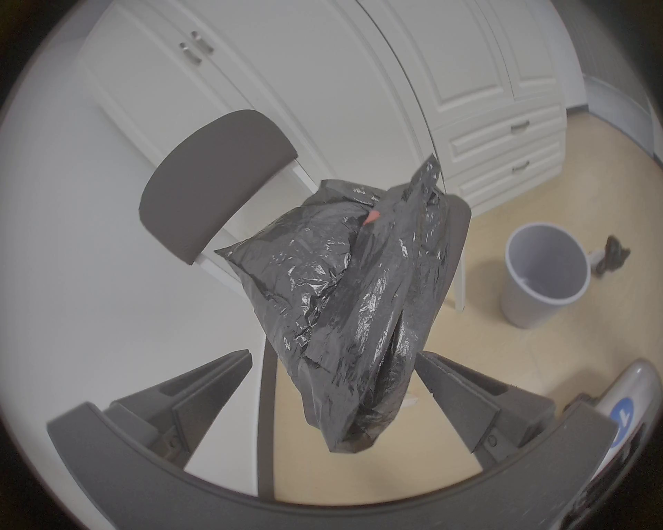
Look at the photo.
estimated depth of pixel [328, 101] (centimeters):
37.4
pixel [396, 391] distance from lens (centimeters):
13.2
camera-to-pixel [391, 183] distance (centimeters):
55.8
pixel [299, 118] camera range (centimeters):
40.3
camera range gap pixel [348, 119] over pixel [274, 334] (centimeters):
17.8
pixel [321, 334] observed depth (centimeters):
17.9
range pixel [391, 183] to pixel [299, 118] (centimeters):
35.3
